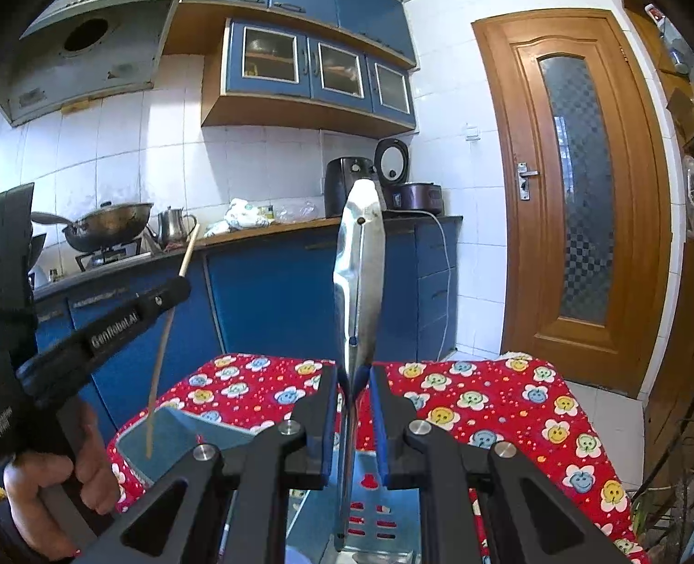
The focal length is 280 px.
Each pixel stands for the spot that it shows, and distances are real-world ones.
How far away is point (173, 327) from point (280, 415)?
44.6 centimetres

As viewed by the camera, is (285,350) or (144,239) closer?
(285,350)

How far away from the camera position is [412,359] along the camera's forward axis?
127.5cm

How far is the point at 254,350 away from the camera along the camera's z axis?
73.8 centimetres

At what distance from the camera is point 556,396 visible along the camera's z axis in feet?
0.846

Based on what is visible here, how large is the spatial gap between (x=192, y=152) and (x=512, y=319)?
1.675 metres

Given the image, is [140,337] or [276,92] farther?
[276,92]

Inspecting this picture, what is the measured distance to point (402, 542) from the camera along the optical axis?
0.127 meters

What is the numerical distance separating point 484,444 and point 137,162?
131.7 cm

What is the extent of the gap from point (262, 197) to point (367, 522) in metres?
1.279

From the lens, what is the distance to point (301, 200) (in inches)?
53.10

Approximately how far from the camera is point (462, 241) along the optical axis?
140.5 cm

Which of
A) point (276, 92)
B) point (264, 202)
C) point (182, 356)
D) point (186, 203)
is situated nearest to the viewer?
point (182, 356)

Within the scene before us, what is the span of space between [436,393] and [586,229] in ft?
3.803

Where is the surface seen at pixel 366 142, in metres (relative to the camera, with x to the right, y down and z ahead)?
(0.116, -0.851, 1.566)

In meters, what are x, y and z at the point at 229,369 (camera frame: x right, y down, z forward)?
(-0.195, 0.141, 0.421)

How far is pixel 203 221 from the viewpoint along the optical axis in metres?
1.056

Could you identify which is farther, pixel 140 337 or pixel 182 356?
pixel 182 356

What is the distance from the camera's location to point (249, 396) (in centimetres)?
34.4

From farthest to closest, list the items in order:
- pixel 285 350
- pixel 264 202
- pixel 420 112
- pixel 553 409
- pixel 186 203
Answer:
pixel 420 112 > pixel 264 202 > pixel 186 203 > pixel 285 350 > pixel 553 409

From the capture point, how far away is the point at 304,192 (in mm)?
1356

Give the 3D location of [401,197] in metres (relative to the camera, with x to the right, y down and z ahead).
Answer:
(0.269, -0.421, 1.342)

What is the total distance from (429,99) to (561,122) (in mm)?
748
